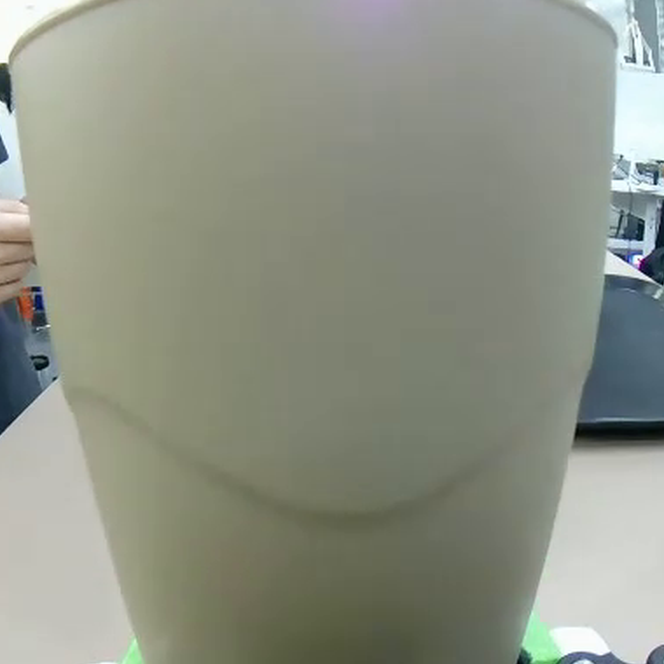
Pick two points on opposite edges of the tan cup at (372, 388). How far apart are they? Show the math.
True size ≈ 5.9 cm
Edges: (65, 388), (581, 388)
Apparent size = 581 − 65 = 516 px
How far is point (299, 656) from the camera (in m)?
0.072
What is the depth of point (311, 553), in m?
0.065
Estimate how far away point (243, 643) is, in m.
0.073
